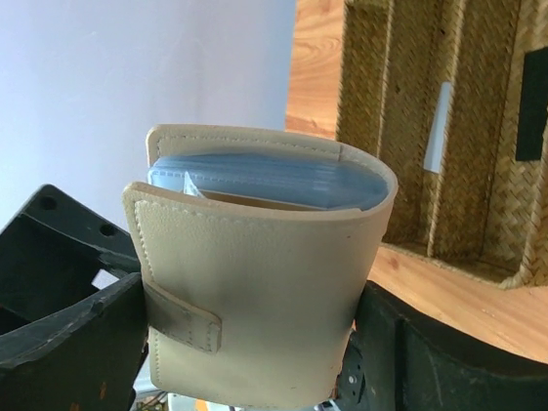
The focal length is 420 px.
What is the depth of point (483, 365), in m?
0.068
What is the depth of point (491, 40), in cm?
32.7
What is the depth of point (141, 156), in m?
0.733
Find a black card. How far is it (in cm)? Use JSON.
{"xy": [536, 102], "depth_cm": 31.9}
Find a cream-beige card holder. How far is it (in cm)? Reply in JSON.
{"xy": [258, 264], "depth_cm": 10.7}
